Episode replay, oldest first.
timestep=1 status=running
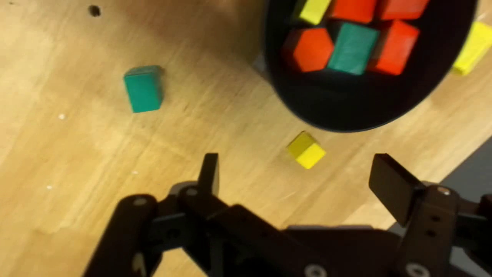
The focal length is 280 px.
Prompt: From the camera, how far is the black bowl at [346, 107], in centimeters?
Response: about 26.4 centimetres

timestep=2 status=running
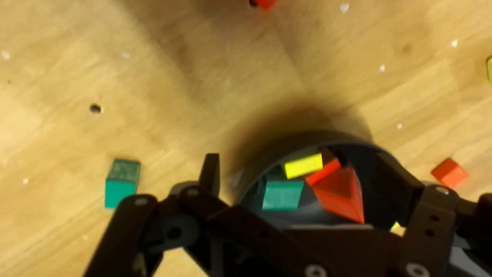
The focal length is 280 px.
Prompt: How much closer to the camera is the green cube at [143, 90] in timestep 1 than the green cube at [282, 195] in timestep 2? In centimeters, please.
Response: 4.9 centimetres

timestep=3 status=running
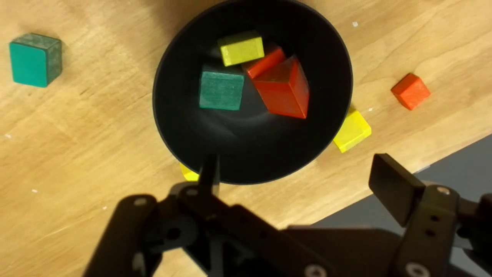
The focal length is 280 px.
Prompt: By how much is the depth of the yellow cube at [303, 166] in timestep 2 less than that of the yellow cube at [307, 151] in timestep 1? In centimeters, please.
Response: 4.1 centimetres

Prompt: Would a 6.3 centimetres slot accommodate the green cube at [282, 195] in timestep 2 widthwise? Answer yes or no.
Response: yes

